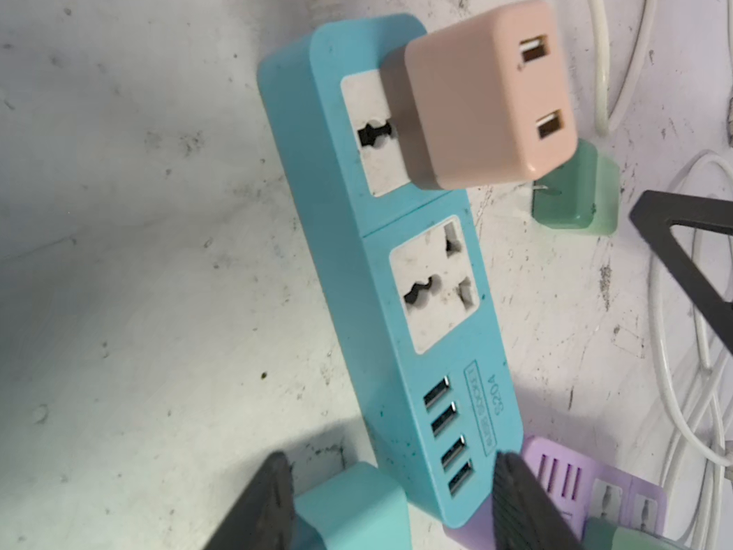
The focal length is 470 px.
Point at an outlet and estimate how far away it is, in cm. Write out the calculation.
Position in the image: (433, 267)
Endpoints: (422, 233), (450, 330)
Span in pixels = √((450 − 422)² + (330 − 233)²) = 101 px
Physical span ≈ 3.3 cm
Distance = focal length × physical span ÷ span in pixels = 470 × 3.3 ÷ 101 = 15.4 cm
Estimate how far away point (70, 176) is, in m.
0.116
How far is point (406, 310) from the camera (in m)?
0.148
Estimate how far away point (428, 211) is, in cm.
15.5
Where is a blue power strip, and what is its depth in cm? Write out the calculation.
Position in the image: (437, 398)
Endpoints: (324, 292), (480, 253)
Span in pixels = √((480 − 324)² + (292 − 253)²) = 161 px
Physical span ≈ 5.6 cm
Distance = focal length × physical span ÷ span in pixels = 470 × 5.6 ÷ 161 = 16.3 cm
